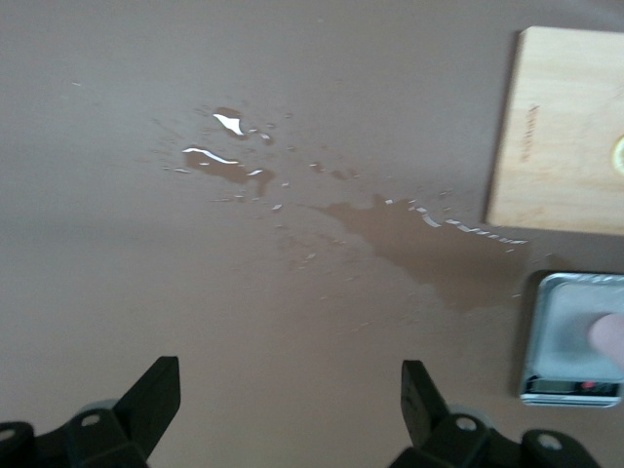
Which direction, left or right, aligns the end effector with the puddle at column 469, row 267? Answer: From what I can see, right.
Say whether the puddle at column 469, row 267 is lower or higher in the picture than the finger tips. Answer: The puddle at column 469, row 267 is higher in the picture.
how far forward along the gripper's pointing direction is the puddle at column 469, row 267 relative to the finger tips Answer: Approx. 36.2 centimetres.
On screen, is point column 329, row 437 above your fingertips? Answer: No.
